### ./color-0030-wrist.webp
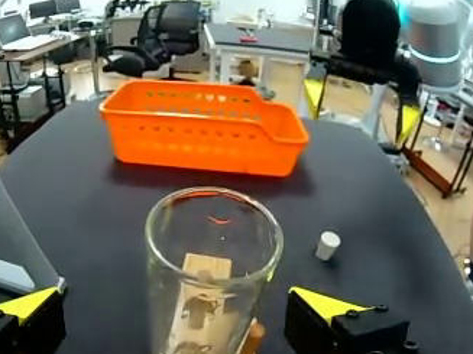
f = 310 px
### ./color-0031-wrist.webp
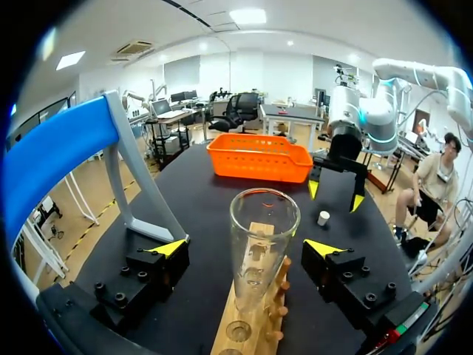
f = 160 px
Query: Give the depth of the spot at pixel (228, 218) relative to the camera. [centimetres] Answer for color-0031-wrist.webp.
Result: 32.0 cm
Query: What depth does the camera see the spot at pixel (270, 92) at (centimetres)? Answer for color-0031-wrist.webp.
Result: 431.7 cm
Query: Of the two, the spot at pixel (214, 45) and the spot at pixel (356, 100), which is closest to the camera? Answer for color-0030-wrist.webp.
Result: The spot at pixel (214, 45)
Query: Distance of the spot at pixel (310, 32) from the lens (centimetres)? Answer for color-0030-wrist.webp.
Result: 461.4 cm
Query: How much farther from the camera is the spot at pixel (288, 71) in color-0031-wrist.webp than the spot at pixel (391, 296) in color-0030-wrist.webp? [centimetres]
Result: 355.7 cm
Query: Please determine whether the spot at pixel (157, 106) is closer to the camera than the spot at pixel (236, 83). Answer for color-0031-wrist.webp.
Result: Yes
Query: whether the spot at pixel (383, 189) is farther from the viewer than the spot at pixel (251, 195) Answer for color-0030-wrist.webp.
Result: Yes
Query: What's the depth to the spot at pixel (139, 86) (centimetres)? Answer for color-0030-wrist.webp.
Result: 49.3 cm
